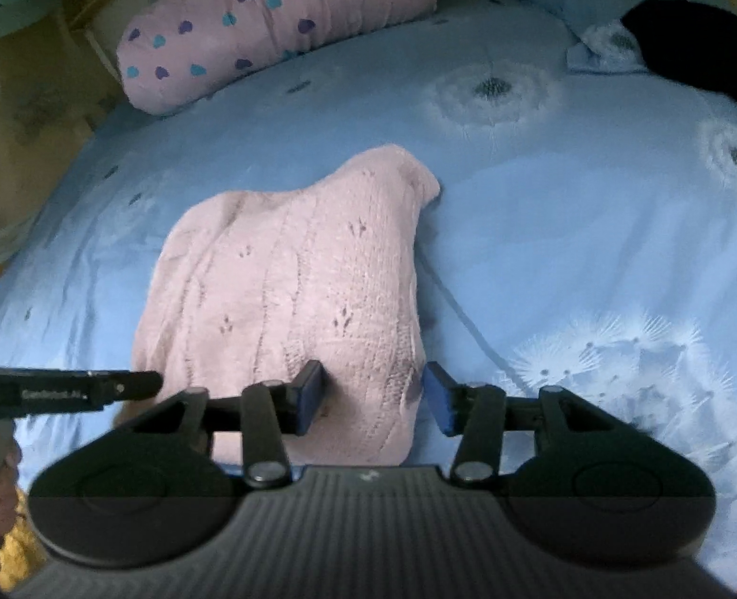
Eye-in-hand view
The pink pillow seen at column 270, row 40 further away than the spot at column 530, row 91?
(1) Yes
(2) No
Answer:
1
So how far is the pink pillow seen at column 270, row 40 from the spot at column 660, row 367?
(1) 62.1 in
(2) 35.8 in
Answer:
2
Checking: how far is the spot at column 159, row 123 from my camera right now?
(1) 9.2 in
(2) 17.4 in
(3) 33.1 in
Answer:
3
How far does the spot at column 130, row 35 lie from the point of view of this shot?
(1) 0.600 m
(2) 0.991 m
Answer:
1
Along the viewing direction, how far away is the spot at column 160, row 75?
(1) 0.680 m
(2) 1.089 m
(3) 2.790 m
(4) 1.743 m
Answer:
1
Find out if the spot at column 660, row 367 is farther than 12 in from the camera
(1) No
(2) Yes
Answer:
1
